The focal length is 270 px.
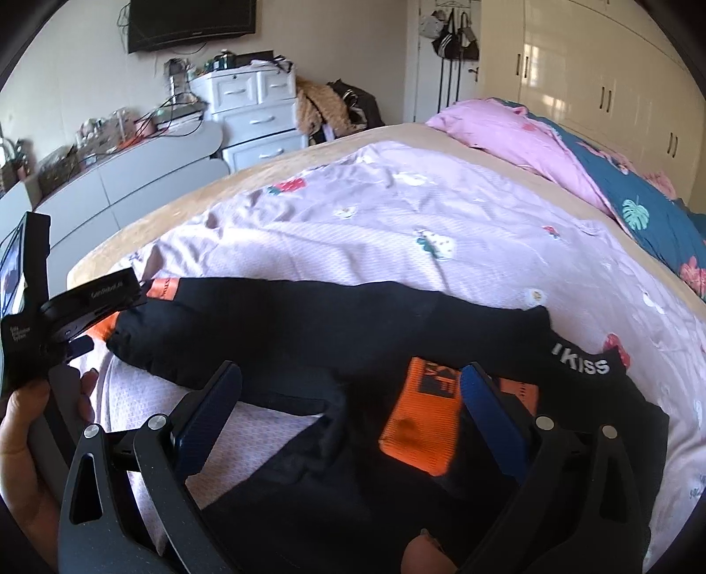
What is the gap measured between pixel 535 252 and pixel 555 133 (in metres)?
0.836

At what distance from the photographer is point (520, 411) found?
0.233 feet

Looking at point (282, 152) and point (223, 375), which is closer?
point (223, 375)

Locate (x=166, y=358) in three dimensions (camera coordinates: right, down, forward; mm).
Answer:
(-170, 63, 202)

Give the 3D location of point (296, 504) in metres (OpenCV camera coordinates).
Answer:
(-0.033, 0.131, 0.125)

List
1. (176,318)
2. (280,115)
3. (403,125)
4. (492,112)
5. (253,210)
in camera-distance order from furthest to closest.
(280,115) → (403,125) → (492,112) → (253,210) → (176,318)

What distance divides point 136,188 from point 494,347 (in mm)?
1255

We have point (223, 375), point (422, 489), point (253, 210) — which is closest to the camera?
point (223, 375)

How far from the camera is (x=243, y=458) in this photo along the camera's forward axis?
0.154 metres

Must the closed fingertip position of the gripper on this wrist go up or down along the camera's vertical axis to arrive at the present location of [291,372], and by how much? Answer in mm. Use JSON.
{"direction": "down", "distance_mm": 26}

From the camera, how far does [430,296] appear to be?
0.859 ft

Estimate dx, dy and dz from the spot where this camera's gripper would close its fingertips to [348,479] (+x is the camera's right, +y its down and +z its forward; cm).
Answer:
(-0.3, 8.3, 1.2)

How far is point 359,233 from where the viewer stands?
13.56 inches

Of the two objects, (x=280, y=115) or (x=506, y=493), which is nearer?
(x=506, y=493)

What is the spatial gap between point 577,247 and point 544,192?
356 mm

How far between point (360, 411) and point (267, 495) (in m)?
0.087

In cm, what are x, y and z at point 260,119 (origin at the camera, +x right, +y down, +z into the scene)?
(-48.2, -90.1, 116.9)

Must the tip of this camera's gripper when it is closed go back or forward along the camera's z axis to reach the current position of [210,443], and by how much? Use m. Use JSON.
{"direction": "back", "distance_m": 0.054}

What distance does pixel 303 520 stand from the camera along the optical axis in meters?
0.117

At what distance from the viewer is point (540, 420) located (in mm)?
63

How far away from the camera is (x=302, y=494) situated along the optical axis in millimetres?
130

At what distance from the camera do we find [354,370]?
20.8 centimetres

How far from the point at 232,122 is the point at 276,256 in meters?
1.188

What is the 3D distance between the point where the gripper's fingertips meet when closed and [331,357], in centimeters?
9.0

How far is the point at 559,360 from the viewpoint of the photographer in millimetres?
211

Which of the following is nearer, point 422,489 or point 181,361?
point 422,489

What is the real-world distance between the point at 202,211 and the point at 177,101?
1.082 meters
